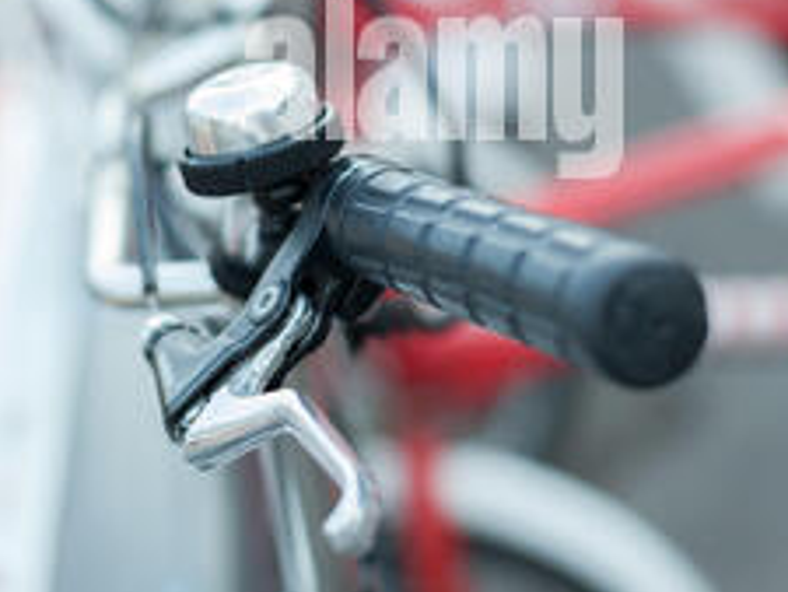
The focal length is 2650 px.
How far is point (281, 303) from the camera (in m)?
0.747
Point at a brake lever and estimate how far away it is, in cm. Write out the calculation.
Position in the image: (306, 432)
Edges: (215, 397), (379, 513)
Apparent size = sqrt((379 - 215)^2 + (513 - 397)^2) = 201 px
Real size ≈ 5.5 cm
Depth = focal length * real size / apparent size = 2650 * 5.5 / 201 = 72.5 cm
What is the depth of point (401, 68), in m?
1.082
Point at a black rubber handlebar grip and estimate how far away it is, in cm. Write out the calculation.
Position in the image: (520, 271)
Edges: (330, 201), (705, 341)
Apparent size = sqrt((705 - 330)^2 + (341 - 201)^2) = 400 px
Real size ≈ 10.4 cm
Depth = focal length * real size / apparent size = 2650 * 10.4 / 400 = 68.9 cm
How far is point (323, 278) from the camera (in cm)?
76.2
